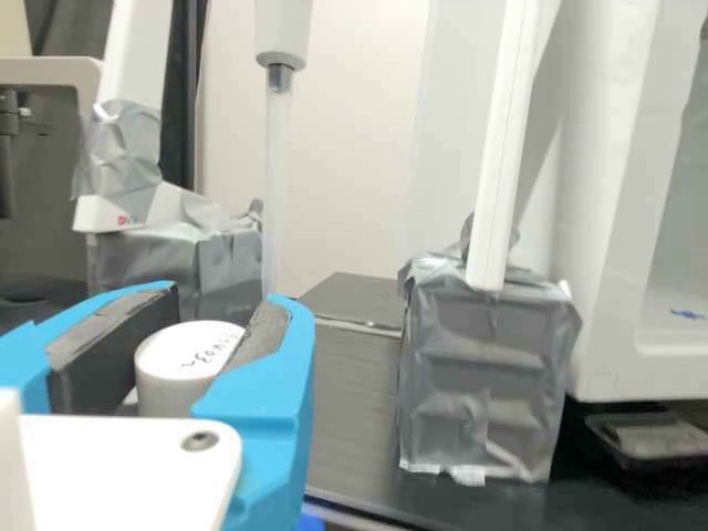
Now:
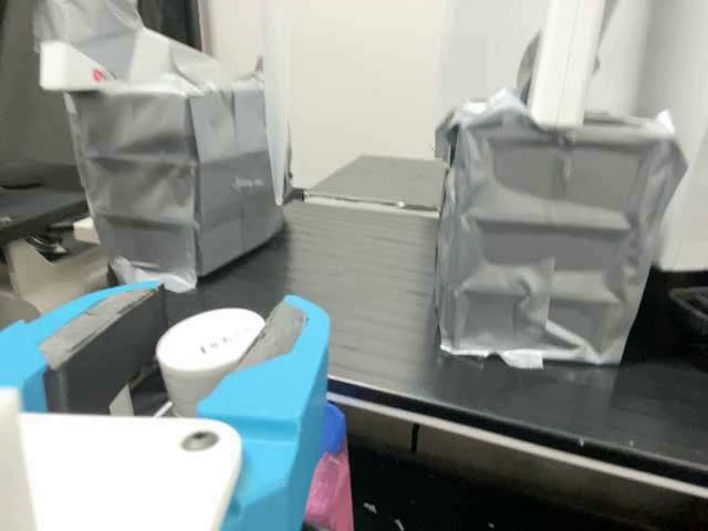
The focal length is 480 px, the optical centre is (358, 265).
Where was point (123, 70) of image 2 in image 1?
[142, 215]
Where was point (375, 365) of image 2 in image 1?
[342, 480]
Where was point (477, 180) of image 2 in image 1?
[426, 325]
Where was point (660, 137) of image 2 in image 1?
[560, 301]
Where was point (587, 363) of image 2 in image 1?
[522, 481]
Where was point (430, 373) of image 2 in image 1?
[391, 488]
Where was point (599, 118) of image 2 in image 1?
[517, 280]
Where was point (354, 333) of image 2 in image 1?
[325, 449]
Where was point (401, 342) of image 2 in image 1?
[365, 458]
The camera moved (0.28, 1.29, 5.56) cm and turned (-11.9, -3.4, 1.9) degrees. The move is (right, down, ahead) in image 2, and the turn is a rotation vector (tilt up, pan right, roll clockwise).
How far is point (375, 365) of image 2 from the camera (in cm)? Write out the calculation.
In image 1: (342, 480)
Lens distortion: small
With the camera's turn undone = (342, 480) rotated by (11.9, 3.4, -1.9) degrees = (376, 369)
Shift in y = 369 - 365 = 4 px, too small to triangulate
Depth ≈ 23.1 cm
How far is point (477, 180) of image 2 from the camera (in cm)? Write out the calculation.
In image 1: (426, 325)
Lens distortion: small
With the camera's turn undone = (426, 325) rotated by (11.9, 3.4, -1.9) degrees = (455, 222)
Shift in y = 222 - 180 = 42 px
Pixels from centre = 222 - 265 = -43 px
Depth = (focal length × move down - pixels from centre × move ahead) / shift = (480 × 1.29 - (-43) × 5.56) / 42 = (619.2 - (-239.08)) / 42 = 858.28 / 42 = 20.4 cm
